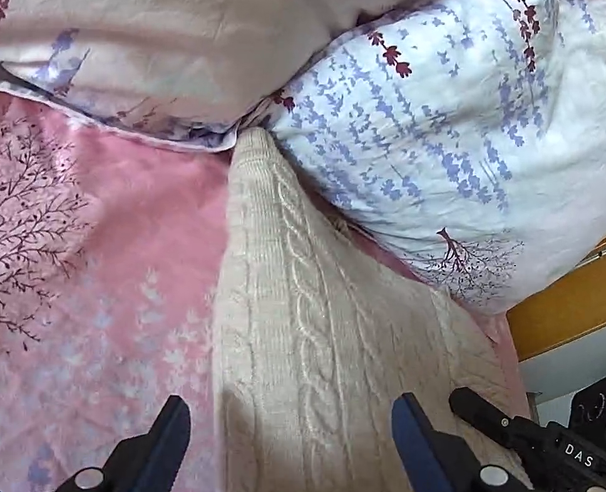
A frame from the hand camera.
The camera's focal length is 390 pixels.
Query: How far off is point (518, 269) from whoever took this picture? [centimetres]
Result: 33.0 cm
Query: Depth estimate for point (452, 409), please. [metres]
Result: 0.223 m
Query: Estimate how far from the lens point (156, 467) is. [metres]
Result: 0.075 m
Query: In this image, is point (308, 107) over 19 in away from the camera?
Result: no
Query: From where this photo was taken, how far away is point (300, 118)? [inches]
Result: 8.6 in
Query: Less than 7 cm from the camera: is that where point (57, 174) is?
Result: no
